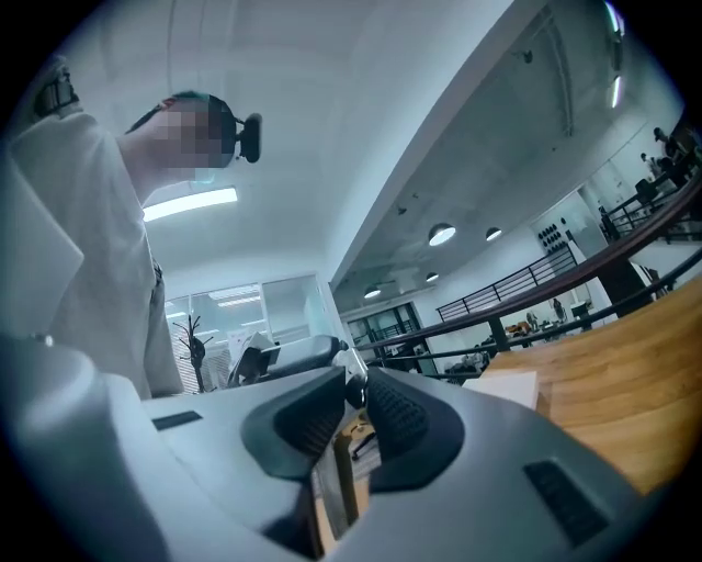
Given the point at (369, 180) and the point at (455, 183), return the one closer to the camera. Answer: The point at (369, 180)
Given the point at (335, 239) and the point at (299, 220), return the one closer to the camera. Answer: The point at (335, 239)
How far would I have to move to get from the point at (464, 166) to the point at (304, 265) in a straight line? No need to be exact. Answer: 3.8 m
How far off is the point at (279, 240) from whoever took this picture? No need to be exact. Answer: 2.8 m
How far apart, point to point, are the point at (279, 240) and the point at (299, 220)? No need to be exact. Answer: 0.5 m
